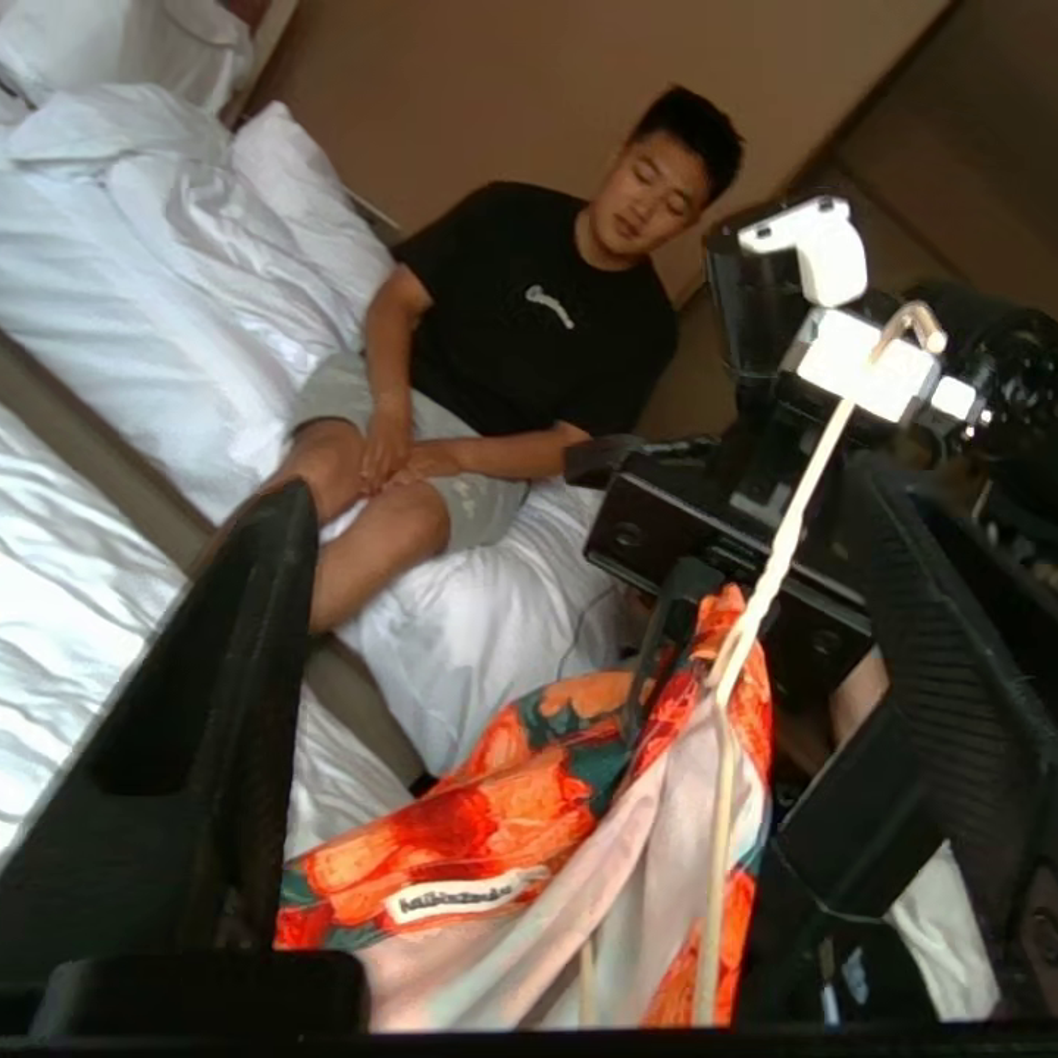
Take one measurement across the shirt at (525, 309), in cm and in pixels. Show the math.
Physical size ≈ 46.2 cm
Edges: (429, 309), (672, 309)
Size in pixels = 672 - 429 = 243 px
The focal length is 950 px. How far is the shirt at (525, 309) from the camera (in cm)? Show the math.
Distance from the camera = focal length · physical size / size in pixels = 950 · 46.2 / 243 = 180.6 cm
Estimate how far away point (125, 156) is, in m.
1.567
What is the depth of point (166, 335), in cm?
154.7
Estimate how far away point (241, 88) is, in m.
2.461
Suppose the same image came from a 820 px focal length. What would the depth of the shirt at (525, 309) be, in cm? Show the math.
Distance from the camera = focal length · physical size / size in pixels = 820 · 46.2 / 243 = 155.9 cm
